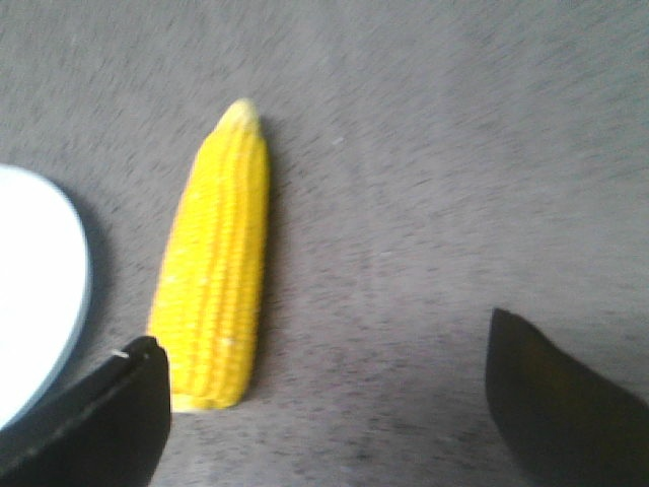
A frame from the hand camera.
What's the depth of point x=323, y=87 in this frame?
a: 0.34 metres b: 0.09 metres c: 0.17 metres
a
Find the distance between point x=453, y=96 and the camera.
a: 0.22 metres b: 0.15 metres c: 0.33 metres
c
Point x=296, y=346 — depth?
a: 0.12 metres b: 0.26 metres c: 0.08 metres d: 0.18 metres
b
